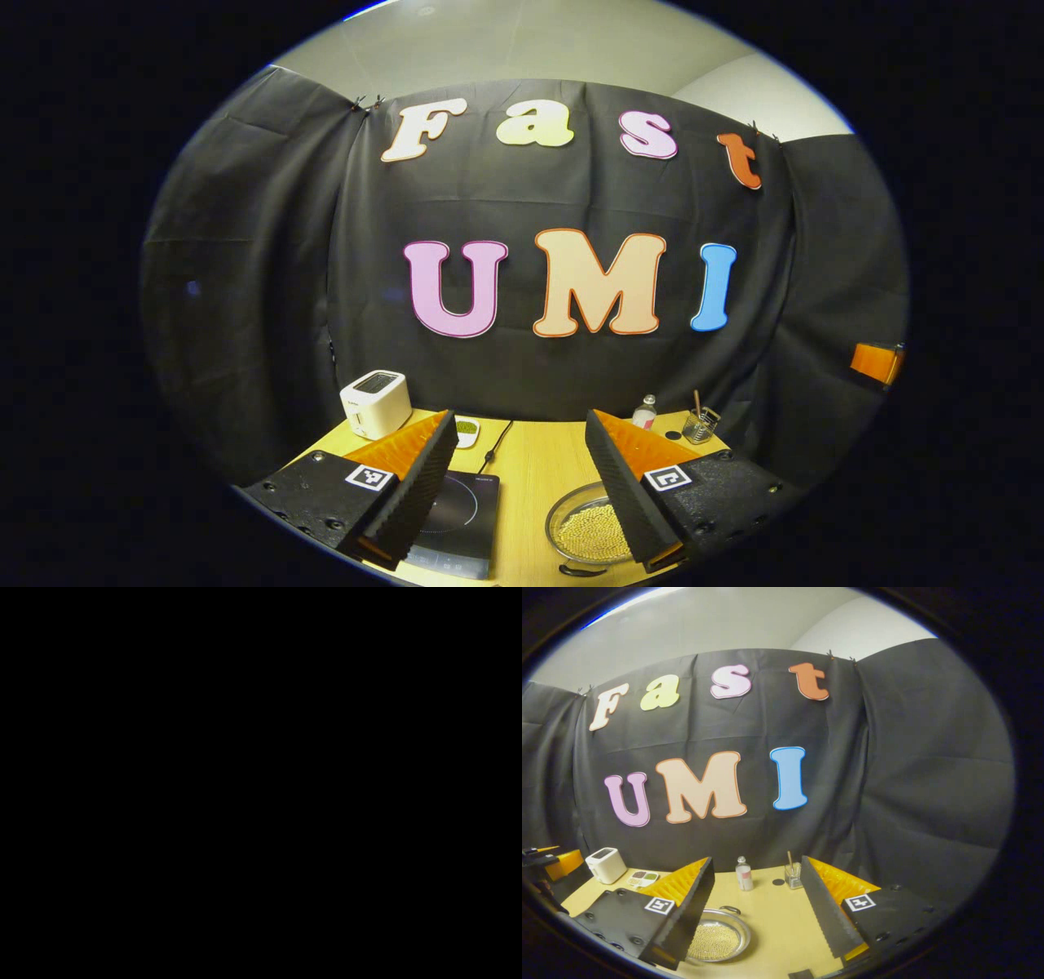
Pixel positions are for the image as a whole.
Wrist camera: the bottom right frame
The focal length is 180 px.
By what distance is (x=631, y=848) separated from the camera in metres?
0.589

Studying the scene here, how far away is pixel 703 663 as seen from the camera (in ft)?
2.199

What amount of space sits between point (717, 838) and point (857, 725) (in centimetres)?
98.7

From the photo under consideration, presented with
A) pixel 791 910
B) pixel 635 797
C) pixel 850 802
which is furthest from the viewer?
pixel 850 802

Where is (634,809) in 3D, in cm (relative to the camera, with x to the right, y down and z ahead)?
(-70.3, 14.2, 60.0)

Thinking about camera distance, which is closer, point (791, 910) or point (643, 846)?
point (791, 910)

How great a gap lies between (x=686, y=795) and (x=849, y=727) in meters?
0.904

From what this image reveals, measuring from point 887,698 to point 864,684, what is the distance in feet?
0.736

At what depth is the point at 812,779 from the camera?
87.0 cm

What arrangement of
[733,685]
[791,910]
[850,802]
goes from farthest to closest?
[850,802] > [733,685] > [791,910]

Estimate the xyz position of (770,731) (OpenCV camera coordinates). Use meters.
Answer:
(-0.054, -0.274, 0.787)

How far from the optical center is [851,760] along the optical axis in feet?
2.959

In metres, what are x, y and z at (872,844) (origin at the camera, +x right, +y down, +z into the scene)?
(0.479, 0.349, 0.774)

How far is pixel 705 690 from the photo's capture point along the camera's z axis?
688 mm

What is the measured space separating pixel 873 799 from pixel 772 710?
0.709 meters

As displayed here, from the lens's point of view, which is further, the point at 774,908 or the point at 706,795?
the point at 706,795

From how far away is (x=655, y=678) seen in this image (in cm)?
58.9

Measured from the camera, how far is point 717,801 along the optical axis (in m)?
0.730

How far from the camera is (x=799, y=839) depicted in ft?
2.771

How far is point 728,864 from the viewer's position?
29.94 inches

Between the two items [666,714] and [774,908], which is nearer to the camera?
[774,908]

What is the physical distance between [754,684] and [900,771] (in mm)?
832

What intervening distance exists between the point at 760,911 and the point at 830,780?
0.730m
